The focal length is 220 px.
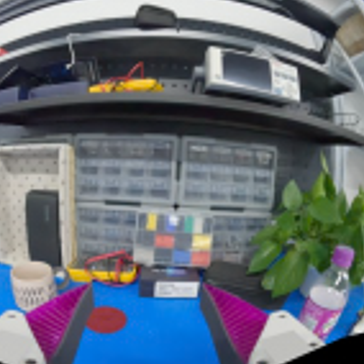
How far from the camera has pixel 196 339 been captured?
339mm

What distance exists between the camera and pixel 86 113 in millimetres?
597

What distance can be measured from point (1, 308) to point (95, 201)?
0.382 metres

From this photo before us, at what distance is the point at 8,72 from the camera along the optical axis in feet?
1.425

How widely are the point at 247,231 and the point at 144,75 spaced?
600 millimetres

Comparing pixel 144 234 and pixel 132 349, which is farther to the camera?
pixel 144 234

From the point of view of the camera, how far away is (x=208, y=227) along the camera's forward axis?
21.82 inches

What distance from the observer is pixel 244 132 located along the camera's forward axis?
0.750 meters

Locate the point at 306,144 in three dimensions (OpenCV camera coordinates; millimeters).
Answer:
(491, -150, 769)

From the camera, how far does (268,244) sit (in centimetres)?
45.9

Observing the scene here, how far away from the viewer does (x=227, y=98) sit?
0.433 meters

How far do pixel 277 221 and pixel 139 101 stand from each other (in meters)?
0.381

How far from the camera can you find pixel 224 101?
0.432 m

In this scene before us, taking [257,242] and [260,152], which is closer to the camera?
[257,242]

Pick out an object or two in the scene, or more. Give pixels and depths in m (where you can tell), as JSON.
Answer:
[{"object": "blue table", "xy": [139, 355], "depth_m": 0.285}, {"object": "plant", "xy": [332, 227]}, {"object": "bottle", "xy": [326, 295]}]

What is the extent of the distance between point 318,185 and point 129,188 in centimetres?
48.1

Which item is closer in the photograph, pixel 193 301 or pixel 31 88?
pixel 193 301

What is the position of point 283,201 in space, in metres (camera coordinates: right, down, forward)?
(0.231, 0.039, 0.469)
